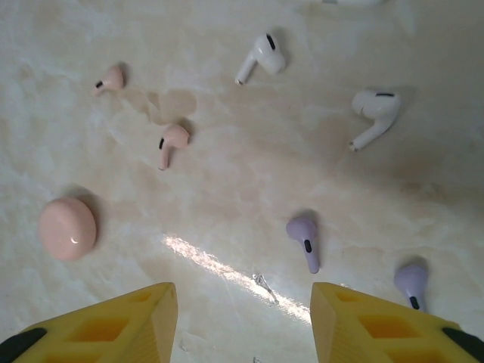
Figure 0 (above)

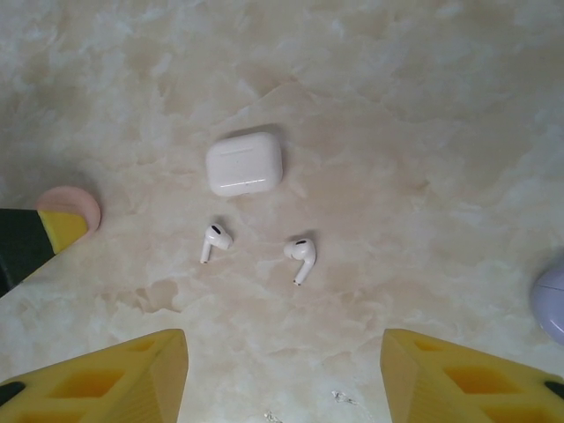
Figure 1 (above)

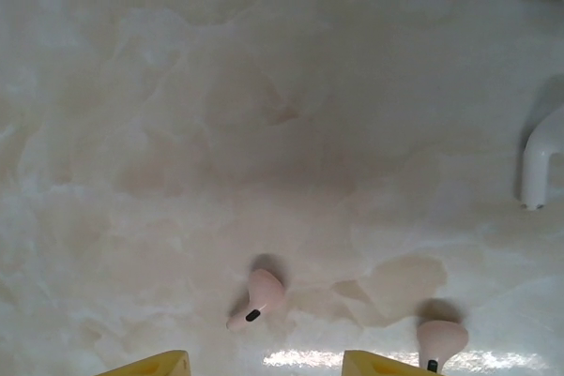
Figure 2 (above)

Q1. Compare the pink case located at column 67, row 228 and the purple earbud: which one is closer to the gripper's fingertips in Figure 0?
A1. The purple earbud

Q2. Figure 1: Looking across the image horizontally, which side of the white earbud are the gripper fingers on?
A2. Right

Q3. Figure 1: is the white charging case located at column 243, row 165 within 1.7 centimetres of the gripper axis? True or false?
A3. False

